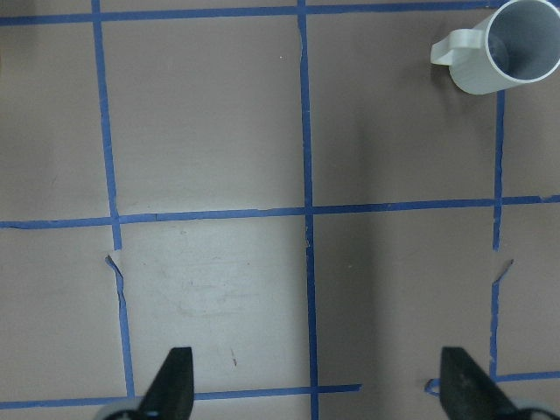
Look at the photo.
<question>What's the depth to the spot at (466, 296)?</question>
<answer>0.529 m</answer>
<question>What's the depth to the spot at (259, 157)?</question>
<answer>0.499 m</answer>
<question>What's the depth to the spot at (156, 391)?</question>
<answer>0.115 m</answer>
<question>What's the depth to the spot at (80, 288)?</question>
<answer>0.513 m</answer>
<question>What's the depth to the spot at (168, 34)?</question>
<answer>0.478 m</answer>
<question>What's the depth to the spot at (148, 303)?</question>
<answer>0.518 m</answer>
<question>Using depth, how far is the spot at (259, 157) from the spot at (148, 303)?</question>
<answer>0.234 m</answer>
